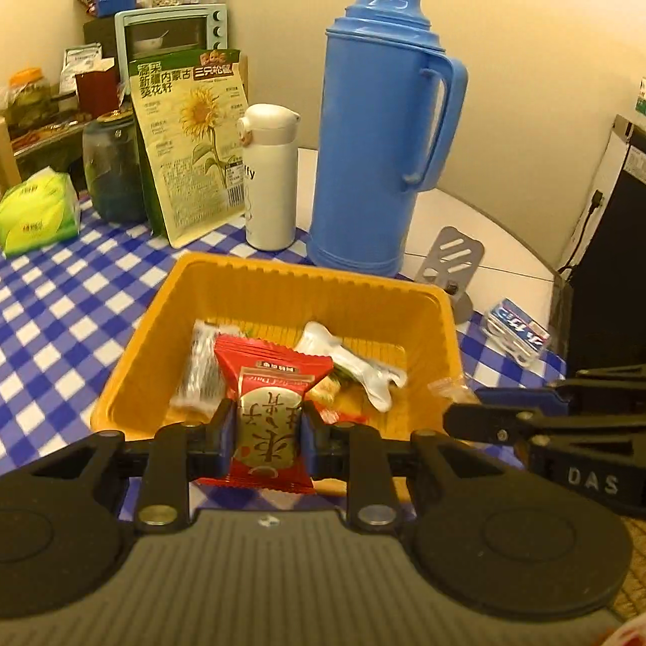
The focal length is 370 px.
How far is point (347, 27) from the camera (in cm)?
27.7
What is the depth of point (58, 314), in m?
0.409
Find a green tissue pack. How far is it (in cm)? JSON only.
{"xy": [36, 213], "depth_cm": 47.3}
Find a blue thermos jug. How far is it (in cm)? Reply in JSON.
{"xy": [384, 146], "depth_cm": 33.8}
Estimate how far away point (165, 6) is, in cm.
90.1
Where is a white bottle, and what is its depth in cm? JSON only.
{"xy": [267, 128], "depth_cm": 38.1}
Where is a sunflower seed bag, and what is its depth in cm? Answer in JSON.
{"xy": [190, 100], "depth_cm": 45.1}
